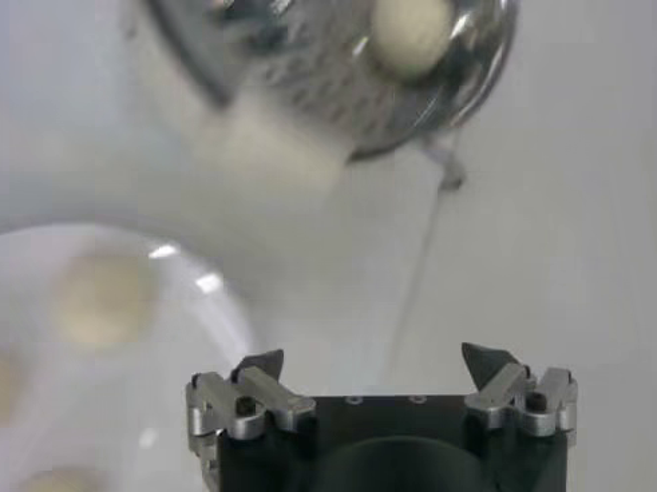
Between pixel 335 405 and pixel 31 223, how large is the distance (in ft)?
1.148

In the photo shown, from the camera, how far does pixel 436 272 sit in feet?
1.967

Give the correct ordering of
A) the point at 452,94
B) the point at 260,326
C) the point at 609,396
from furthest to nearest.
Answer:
the point at 609,396, the point at 260,326, the point at 452,94

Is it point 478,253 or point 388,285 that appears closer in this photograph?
point 388,285

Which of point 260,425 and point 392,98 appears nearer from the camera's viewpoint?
point 260,425

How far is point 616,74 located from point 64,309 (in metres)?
0.679

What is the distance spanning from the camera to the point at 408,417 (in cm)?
15.3

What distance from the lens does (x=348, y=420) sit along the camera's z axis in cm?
15.3

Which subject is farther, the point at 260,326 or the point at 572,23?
the point at 572,23

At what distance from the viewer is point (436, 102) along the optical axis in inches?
14.91

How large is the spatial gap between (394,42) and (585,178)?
1.190 feet

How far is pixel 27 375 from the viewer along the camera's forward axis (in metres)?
0.382

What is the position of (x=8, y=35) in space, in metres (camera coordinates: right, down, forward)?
(-0.265, -0.175, 0.384)

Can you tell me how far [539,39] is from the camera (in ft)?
1.852

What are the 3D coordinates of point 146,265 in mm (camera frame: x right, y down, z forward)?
(-167, 18, 416)

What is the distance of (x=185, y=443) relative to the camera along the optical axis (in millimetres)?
440

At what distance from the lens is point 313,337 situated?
1.686ft

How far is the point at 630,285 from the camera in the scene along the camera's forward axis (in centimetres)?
57.2

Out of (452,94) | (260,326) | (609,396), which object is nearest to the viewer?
(452,94)

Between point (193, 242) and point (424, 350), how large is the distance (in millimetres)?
333

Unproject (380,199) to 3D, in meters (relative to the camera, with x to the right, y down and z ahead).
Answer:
(0.067, -0.058, 0.559)

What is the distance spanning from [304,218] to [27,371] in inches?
11.55

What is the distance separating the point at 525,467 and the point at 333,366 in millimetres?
406
